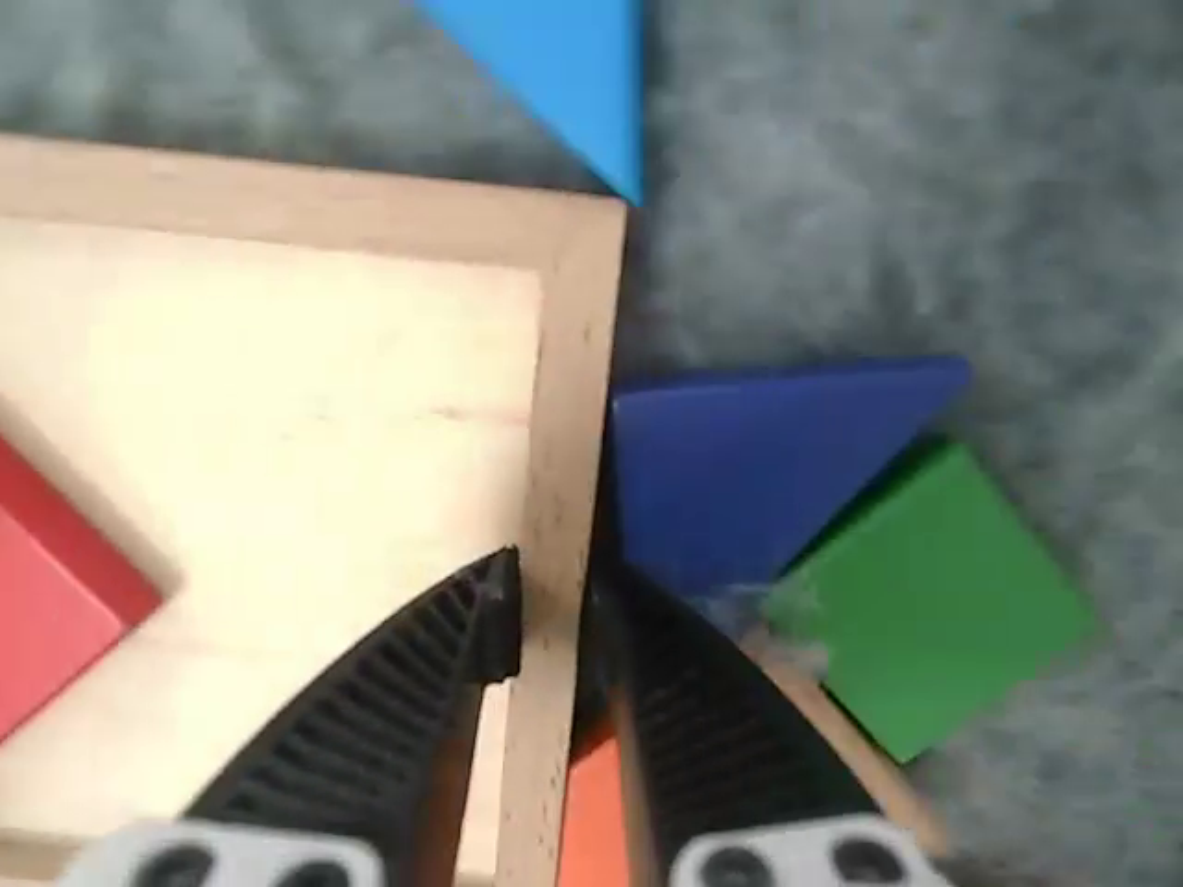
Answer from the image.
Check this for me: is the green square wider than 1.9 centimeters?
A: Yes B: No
A
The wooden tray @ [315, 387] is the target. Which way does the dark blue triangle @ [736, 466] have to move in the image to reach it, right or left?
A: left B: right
A
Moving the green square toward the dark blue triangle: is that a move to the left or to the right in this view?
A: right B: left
B
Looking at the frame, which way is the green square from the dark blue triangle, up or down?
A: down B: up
A
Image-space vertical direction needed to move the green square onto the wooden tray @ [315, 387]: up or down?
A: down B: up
B
